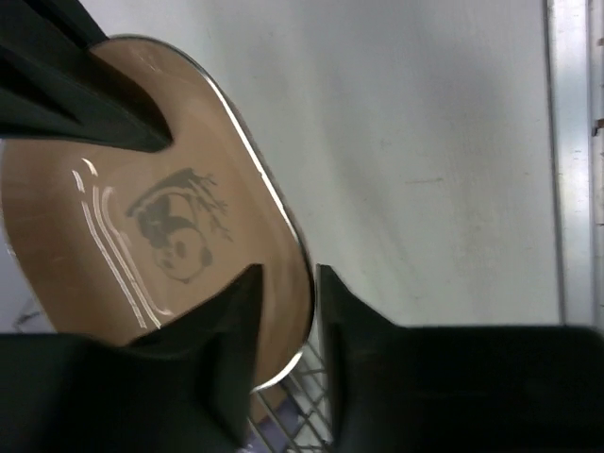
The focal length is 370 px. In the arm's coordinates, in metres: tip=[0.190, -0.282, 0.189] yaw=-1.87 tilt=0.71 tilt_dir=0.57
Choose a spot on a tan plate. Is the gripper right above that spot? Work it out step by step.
Tan plate: at (125, 238)
Spot straight below the gripper: (427, 165)
Offset right in the picture: about -0.090 m
Offset up in the picture: about -0.001 m
Picture right, in the arm's axes = (cos(yaw), sin(yaw)) = (cos(-1.87), sin(-1.87)) = (-0.295, -0.956)
Picture up, in the arm's axes = (-sin(yaw), cos(yaw)) = (0.956, -0.295)
Move = offset right * picture right + offset up * picture up = -0.090 * (-0.295, -0.956) + (-0.001) * (0.956, -0.295) = (0.026, 0.086) m
New position = tip + move = (0.190, -0.282) + (0.026, 0.086) = (0.216, -0.196) m
Length of the move = sqrt(0.026^2 + 0.086^2) = 0.090 m
Lined up (within 0.02 m)? 0.090 >= 0.02, so no
